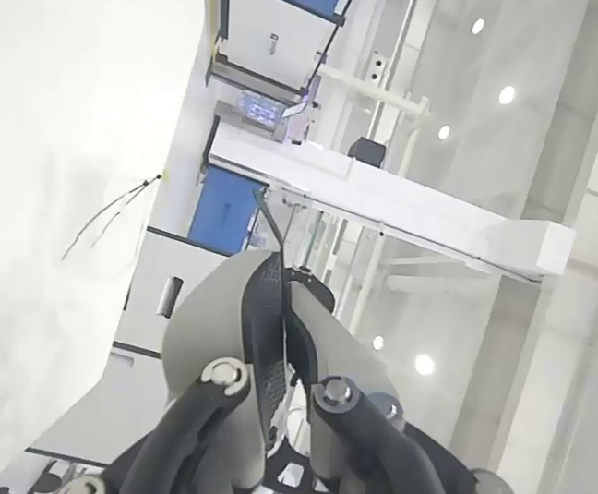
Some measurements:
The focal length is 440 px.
(1) What distance separates the spot at [122, 390] from the camera (cm)? Use a full sentence.
Solution: The depth of the spot at [122, 390] is 110.8 cm.
(2) What's the as-the-crow-flies distance from the spot at [471, 289] to the spot at [512, 298] (cm)? Use a full sentence.
Solution: Measured point to point, the spot at [471, 289] and the spot at [512, 298] are 43.4 cm apart.
(3) Find the distance between the spot at [574, 156] and the camera. (Unit: cm) Use a full sentence.
Solution: Measured from the camera, the spot at [574, 156] is 433.6 cm away.
(4) Estimate how far from the lens the spot at [471, 289] is. (Unit: cm) Use a full sentence.
Solution: The distance between the lens and the spot at [471, 289] is 458.6 cm.
